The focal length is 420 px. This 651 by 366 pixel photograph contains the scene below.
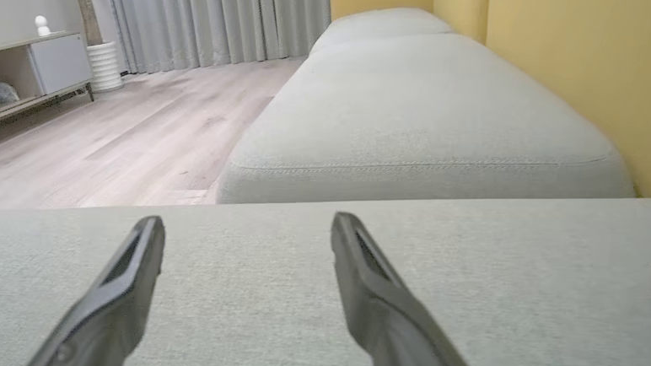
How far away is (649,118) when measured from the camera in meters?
0.592

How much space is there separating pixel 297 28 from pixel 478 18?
2194 millimetres

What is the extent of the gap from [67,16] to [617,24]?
11.042ft

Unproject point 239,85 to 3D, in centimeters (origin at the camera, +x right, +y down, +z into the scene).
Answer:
(-56.2, -64.4, 271.6)

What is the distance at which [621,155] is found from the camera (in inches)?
23.76

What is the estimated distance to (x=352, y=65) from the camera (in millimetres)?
1054

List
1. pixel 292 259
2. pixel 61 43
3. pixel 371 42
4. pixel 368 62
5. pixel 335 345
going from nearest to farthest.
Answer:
pixel 335 345 → pixel 292 259 → pixel 368 62 → pixel 371 42 → pixel 61 43

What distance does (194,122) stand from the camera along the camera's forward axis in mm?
2019

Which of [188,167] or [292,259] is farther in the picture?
[188,167]

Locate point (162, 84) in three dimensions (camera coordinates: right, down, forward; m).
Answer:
(-1.250, -0.766, 3.072)

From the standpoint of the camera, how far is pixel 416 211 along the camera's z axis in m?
0.391

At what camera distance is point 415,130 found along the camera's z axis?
24.90 inches

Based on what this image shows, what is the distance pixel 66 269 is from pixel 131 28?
3857 mm

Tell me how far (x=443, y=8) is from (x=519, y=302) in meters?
2.062

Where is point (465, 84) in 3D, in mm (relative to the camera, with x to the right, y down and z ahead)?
(241, -173, 800)

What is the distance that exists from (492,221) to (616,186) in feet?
1.001

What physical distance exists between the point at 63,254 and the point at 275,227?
192 millimetres

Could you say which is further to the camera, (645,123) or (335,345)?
(645,123)

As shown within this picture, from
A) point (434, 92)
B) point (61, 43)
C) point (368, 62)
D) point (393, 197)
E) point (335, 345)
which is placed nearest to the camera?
point (335, 345)

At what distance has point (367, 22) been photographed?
203.2 centimetres

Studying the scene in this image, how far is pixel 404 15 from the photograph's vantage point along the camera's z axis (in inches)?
83.49

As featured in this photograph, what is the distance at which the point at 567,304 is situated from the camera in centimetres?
26.6

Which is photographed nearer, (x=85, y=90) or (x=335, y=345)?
(x=335, y=345)
